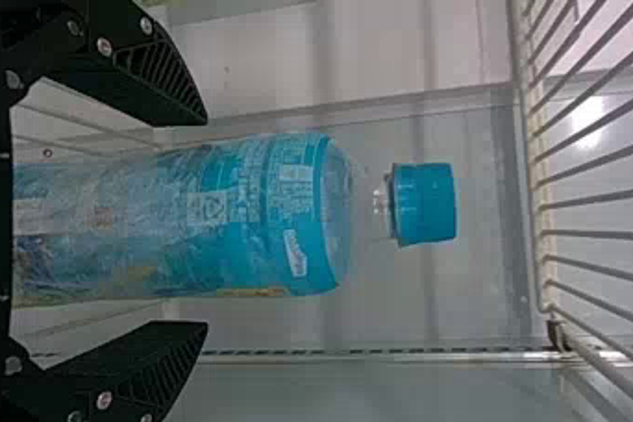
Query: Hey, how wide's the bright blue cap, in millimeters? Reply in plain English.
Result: The true width of the bright blue cap is 20 mm.
